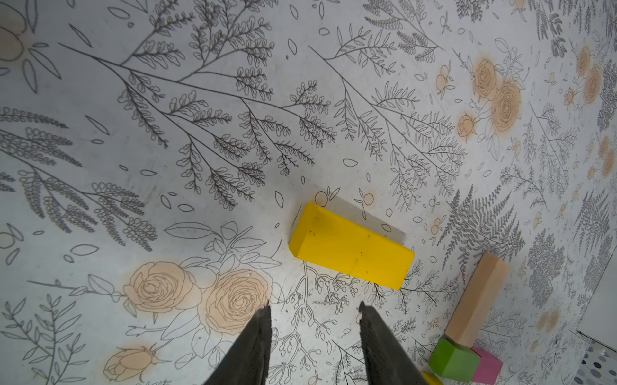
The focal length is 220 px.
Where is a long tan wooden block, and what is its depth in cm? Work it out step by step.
Pixel: (480, 294)
Edge pixels: (456, 342), (499, 258)
Apparent size = sqrt((499 - 456)^2 + (342 - 258)^2) = 94 px
Physical size: about 8.7 cm
Depth = focal length * physical size / apparent size = 220 * 8.7 / 94 = 20.4 cm
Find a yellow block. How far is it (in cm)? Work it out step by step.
Pixel: (331, 242)
Edge pixels: (341, 272), (362, 227)
Apparent size = sqrt((362 - 341)^2 + (272 - 227)^2) = 50 px
Physical size: about 2.9 cm
Depth = focal length * physical size / apparent size = 220 * 2.9 / 50 = 12.8 cm
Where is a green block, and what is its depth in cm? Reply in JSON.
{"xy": [455, 361], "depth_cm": 21.1}
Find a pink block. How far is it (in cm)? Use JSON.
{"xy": [491, 368], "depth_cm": 24.9}
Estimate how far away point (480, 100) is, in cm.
17.9
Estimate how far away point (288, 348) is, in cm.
14.6
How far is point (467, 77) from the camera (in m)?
0.17
